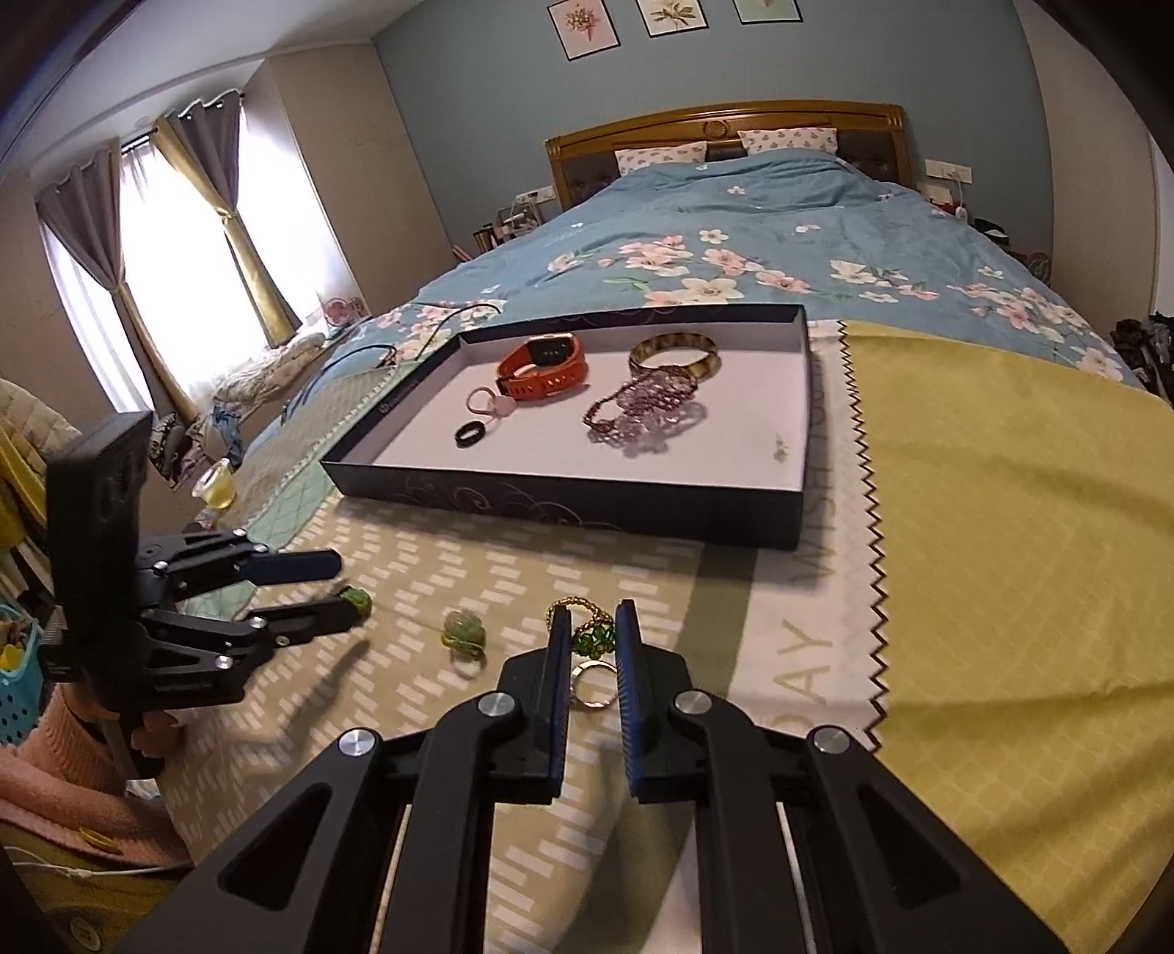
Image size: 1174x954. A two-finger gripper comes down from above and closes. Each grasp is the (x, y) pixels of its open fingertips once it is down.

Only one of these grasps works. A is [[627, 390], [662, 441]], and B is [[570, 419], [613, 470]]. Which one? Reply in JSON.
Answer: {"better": "A", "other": "slips"}

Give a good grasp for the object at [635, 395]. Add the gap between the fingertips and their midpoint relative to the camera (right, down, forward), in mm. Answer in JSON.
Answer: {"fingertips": [[585, 401], [716, 422]], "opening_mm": 88, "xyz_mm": [32, -56, 254]}

